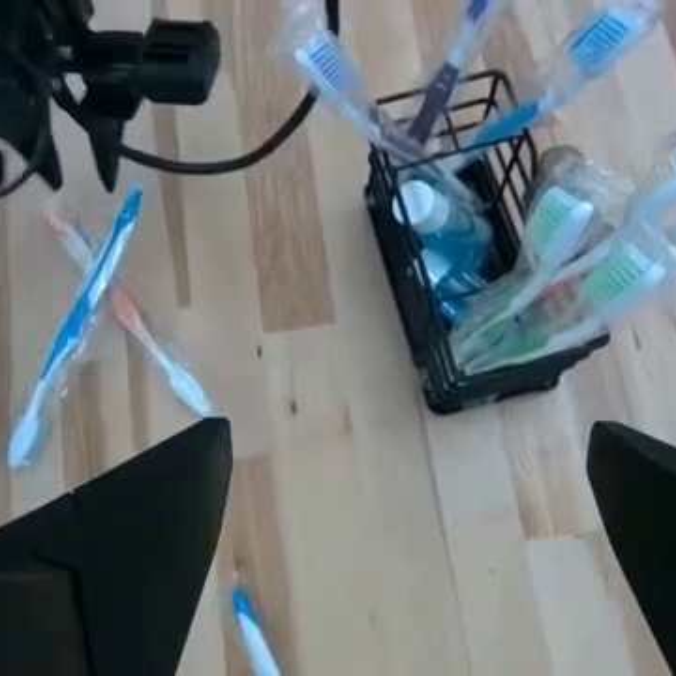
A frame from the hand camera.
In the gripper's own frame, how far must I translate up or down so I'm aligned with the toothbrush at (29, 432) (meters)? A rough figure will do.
down by 0.13
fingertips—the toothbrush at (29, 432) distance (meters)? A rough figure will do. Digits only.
0.34
